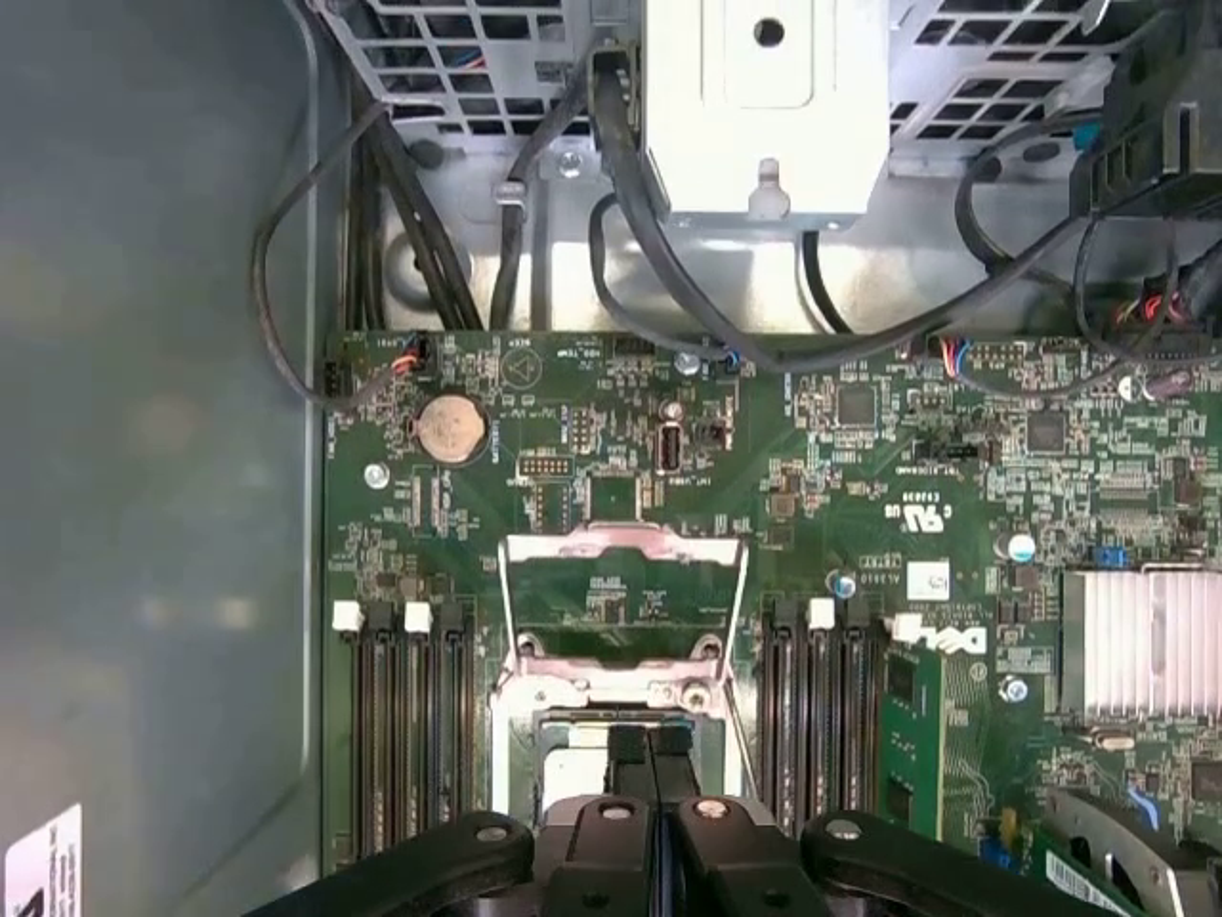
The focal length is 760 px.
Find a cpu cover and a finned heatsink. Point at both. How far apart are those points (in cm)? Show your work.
Cpu cover: at (623, 537), depth ~ 22.6 cm
Finned heatsink: at (1138, 640), depth ~ 21.8 cm
Gap in the image plane ~ 15.3 cm
Depth gap = 22.6 - 21.8 = 0.8 cm
Distance = sqrt(gap in the image plane**2 + depth gap**2) = sqrt(15.3**2 + 0.8**2) = 15.3 cm
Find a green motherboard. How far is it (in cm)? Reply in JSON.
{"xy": [915, 459], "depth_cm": 23.0}
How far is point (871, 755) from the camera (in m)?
0.225
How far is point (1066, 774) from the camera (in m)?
0.229
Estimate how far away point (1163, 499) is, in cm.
22.9
